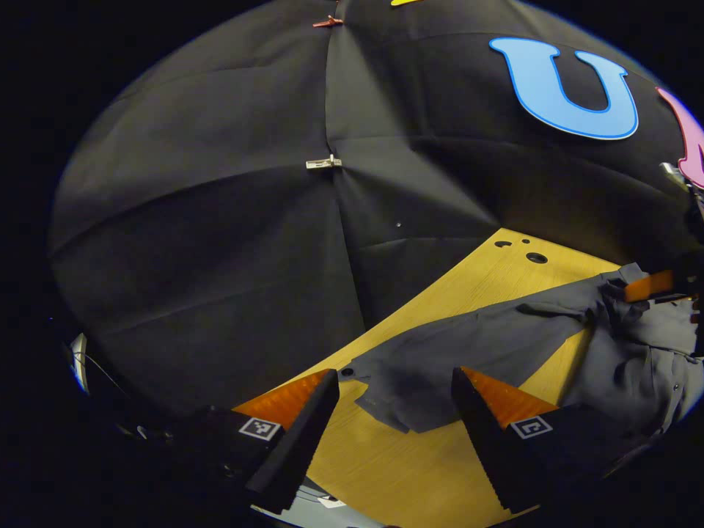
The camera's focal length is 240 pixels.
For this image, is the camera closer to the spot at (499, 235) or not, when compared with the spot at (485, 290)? No
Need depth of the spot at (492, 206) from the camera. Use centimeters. 56.8 centimetres
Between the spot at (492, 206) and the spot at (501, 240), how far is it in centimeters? 11.9 centimetres
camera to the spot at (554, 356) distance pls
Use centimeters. 20.6 centimetres
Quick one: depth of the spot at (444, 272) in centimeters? 70.1 centimetres
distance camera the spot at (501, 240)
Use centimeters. 54.3 centimetres
